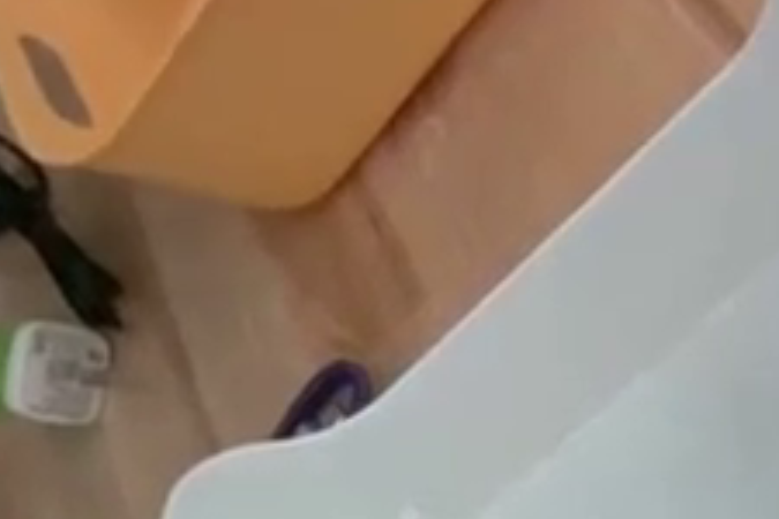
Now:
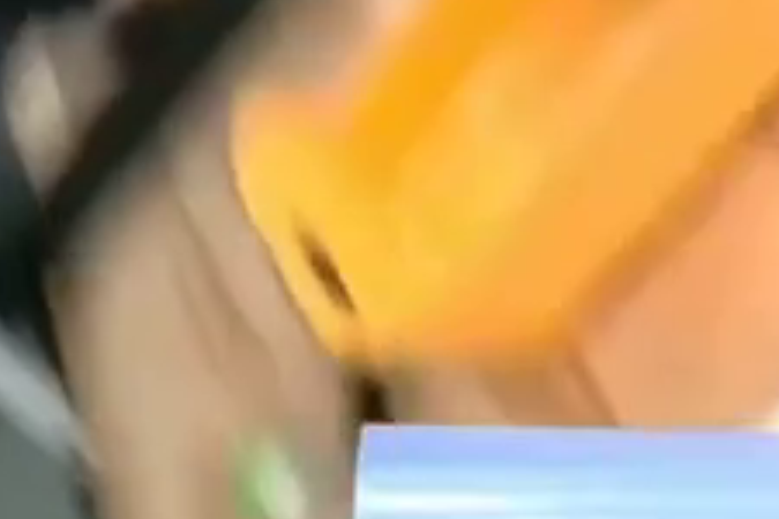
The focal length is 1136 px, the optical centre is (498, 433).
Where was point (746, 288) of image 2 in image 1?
[558, 104]
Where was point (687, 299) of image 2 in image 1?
[490, 123]
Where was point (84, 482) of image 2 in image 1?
out of view
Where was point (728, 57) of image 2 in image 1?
out of view
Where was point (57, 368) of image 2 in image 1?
out of view
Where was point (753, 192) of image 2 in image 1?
out of view
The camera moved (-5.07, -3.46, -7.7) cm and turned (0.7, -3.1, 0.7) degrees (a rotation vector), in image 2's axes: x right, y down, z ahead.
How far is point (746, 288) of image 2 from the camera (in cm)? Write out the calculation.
Match in image 1: (558, 104)
Lens distortion: small
Without the rotation = (558, 104) rotated by (-0.7, 3.1, -0.7) degrees = (616, 117)
Disparity in y = 117 − 288 = -171 px
Pixels from centre = 117 − 433 = -316 px
Depth = (focal length × move down − pixels from centre × move ahead) / disparity = (1136 × (-3.46) − (-316) × (-7.7)) / (-171) = (-3930.56 − 2433.2) / (-171) = -6363.76 / (-171) = 37.2 cm
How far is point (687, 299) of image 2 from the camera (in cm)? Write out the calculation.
Match in image 1: (490, 123)
Lens distortion: small
Without the rotation = (490, 123) rotated by (-0.7, 3.1, -0.7) degrees = (548, 137)
Disparity in y = 137 − 299 = -162 px
Pixels from centre = 137 − 433 = -296 px
Depth = (focal length × move down − pixels from centre × move ahead) / disparity = (1136 × (-3.46) − (-296) × (-7.7)) / (-162) = (-3930.56 − 2279.2) / (-162) = -6209.76 / (-162) = 38.3 cm
